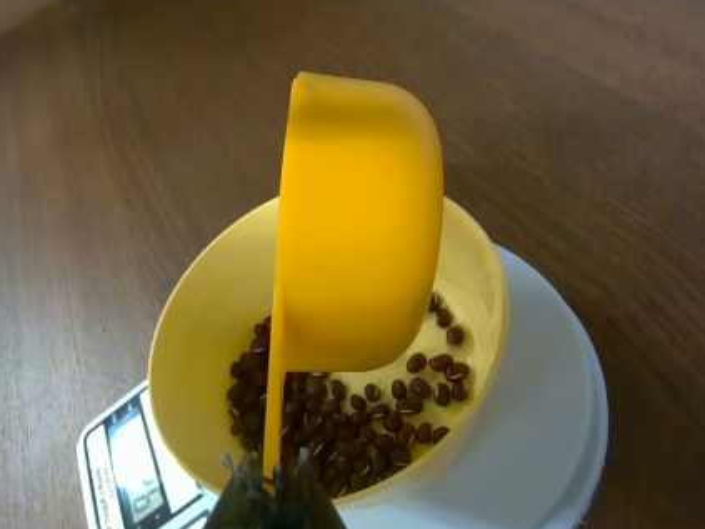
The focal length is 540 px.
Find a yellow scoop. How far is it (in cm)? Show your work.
Pixel: (359, 234)
Opposite edges: (276, 274), (432, 285)
Size in pixels = √((432 − 276)² + (285 − 274)²) = 156 px
Actual size ≈ 3.3 cm
Depth = focal length × actual size / size in pixels = 540 × 3.3 / 156 = 11.4 cm
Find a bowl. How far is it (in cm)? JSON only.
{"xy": [222, 296], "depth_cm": 21.6}
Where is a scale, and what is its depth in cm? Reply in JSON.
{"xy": [492, 518], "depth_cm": 16.3}
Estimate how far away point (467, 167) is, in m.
0.296
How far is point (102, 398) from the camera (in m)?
0.305
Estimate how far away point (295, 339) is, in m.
0.116
